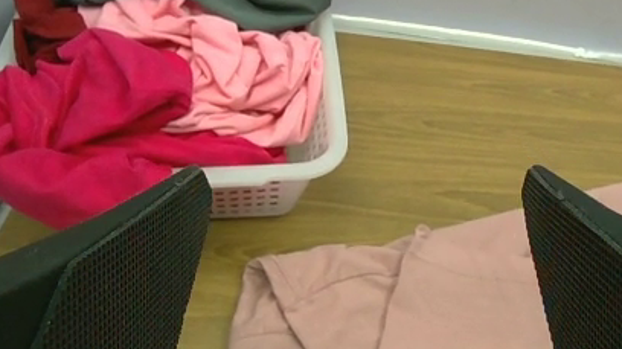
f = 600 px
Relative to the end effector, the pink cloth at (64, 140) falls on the left.
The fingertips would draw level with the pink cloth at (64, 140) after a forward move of 153 millimeters.
